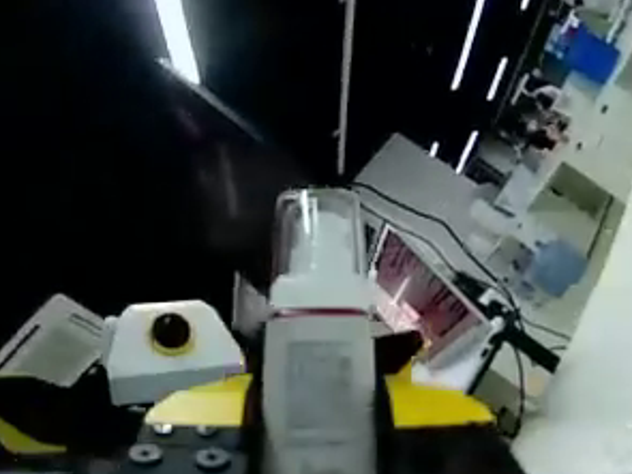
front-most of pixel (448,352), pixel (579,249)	Pixel (448,352)
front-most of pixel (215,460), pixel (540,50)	Pixel (215,460)
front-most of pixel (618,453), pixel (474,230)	Pixel (618,453)
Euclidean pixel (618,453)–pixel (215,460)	0.41 meters
